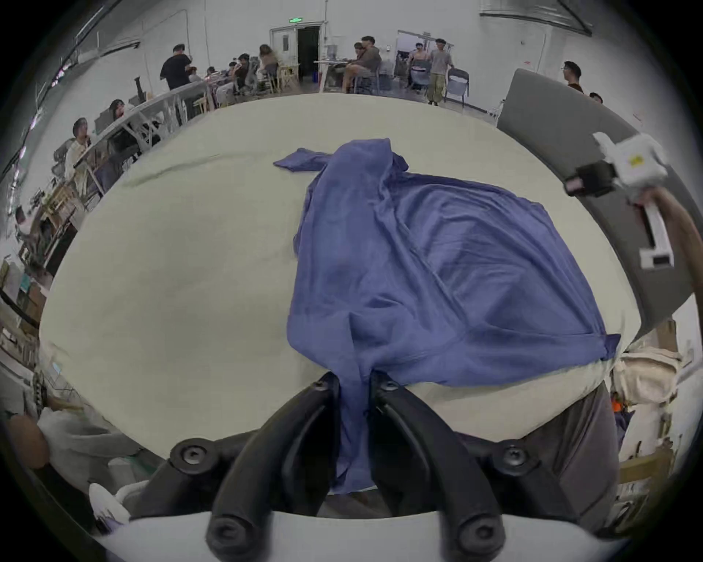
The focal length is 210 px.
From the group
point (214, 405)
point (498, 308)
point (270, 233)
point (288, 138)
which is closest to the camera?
point (214, 405)

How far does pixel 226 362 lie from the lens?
0.547 feet

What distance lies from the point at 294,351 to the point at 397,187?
0.826ft

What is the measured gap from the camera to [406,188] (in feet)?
0.916

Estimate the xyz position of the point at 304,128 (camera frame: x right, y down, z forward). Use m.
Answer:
(-0.131, -0.421, 0.462)

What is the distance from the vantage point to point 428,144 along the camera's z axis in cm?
44.9

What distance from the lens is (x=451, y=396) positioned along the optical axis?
16.5 cm

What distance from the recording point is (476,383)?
0.522 feet

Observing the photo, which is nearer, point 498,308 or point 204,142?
point 498,308

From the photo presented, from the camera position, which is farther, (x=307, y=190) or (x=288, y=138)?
(x=288, y=138)

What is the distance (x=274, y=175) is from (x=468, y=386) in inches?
16.10

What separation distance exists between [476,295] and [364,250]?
5.21 inches

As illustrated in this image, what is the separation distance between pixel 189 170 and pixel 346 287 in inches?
19.26

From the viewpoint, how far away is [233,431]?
0.133 metres

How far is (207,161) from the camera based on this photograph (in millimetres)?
366

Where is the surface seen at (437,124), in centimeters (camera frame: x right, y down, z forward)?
(32.8, -60.3, 60.5)

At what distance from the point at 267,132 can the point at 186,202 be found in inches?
12.76

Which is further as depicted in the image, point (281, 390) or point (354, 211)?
point (354, 211)

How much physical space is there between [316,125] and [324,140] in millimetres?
137

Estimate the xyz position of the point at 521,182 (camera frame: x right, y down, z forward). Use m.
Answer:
(0.485, -0.285, 0.421)

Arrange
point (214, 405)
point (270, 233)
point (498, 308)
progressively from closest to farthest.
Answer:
point (214, 405), point (498, 308), point (270, 233)

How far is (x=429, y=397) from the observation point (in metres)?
0.163

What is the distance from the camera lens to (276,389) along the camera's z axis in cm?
16.0
